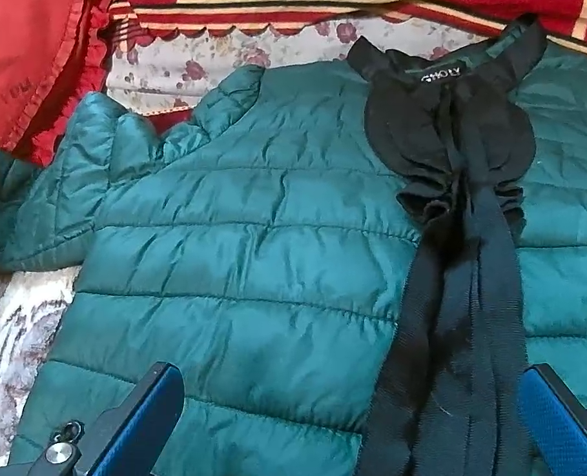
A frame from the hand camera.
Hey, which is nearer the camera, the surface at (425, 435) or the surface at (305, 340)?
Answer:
the surface at (425, 435)
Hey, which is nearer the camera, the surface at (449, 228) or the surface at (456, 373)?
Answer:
the surface at (456, 373)
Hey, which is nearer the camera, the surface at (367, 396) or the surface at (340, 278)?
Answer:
the surface at (367, 396)
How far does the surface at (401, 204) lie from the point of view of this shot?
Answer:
~19.4 cm
